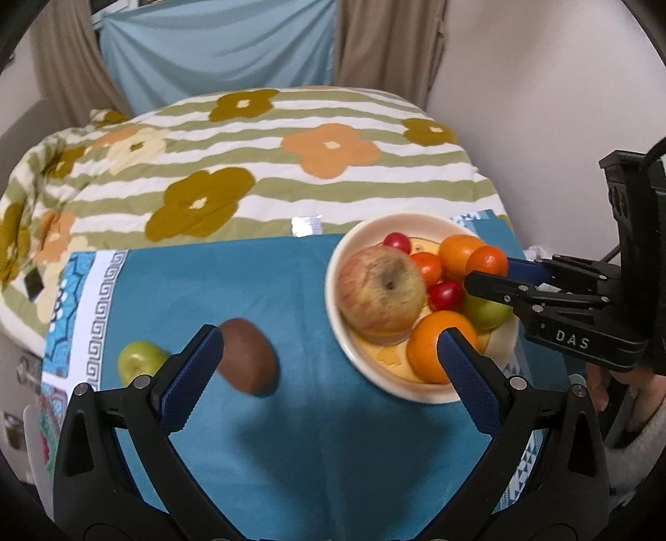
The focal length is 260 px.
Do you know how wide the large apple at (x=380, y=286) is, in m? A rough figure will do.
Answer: 0.07 metres.
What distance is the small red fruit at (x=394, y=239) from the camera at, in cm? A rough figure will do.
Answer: 25 centimetres.
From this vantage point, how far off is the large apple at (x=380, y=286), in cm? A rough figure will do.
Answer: 18 centimetres.
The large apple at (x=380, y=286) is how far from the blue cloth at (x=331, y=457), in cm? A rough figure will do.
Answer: 15 centimetres.
